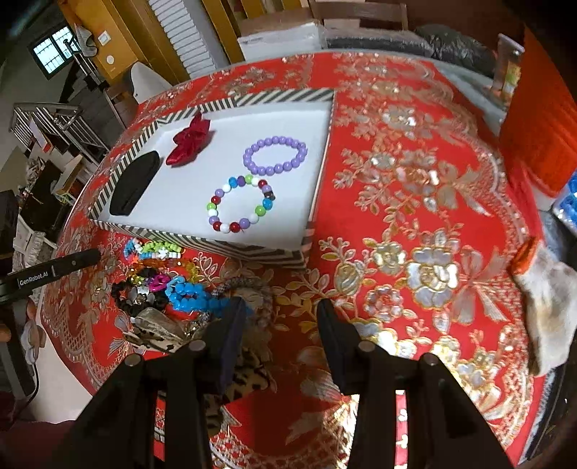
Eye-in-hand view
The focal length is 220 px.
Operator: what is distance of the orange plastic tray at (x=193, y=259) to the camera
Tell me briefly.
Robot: I don't see the orange plastic tray anywhere in the frame.
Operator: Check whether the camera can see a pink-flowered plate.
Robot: No
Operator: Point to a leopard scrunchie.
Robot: (x=159, y=332)
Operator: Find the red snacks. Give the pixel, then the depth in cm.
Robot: I can't find the red snacks in this picture.
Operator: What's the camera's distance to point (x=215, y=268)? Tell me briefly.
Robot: It's roughly 19.2 centimetres from the lens.
